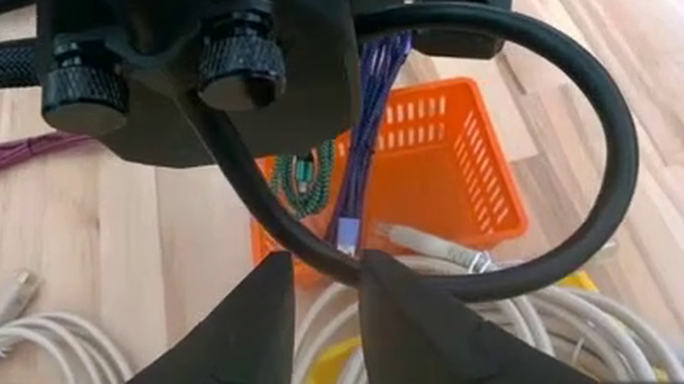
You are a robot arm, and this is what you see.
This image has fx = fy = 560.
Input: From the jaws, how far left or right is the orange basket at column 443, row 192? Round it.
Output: 10 centimetres to the right to line up with the orange basket at column 443, row 192.
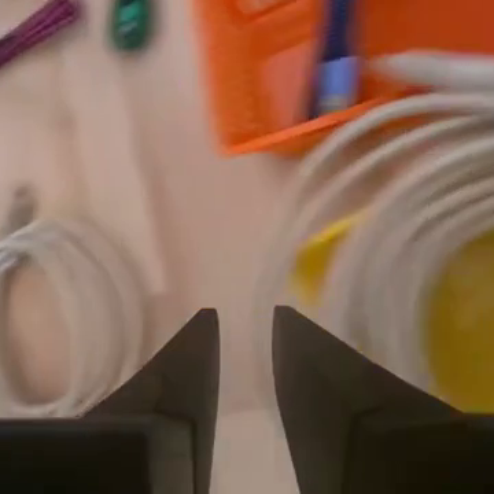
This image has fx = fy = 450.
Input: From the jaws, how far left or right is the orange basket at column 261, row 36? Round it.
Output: 2 centimetres to the right to line up with the orange basket at column 261, row 36.
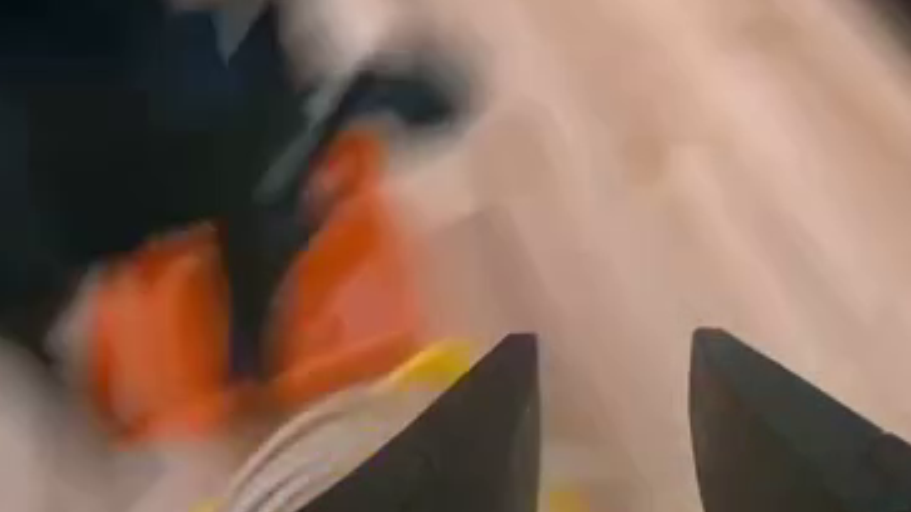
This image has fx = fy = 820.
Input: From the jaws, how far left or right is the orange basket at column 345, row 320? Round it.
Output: 11 centimetres to the left to line up with the orange basket at column 345, row 320.
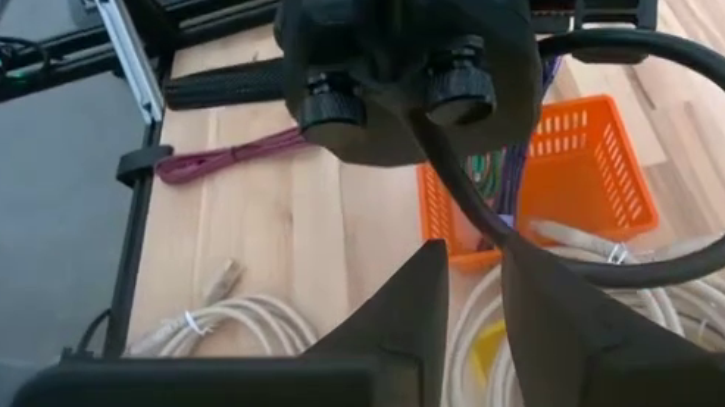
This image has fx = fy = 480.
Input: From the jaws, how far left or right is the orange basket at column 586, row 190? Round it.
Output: 11 centimetres to the right to line up with the orange basket at column 586, row 190.
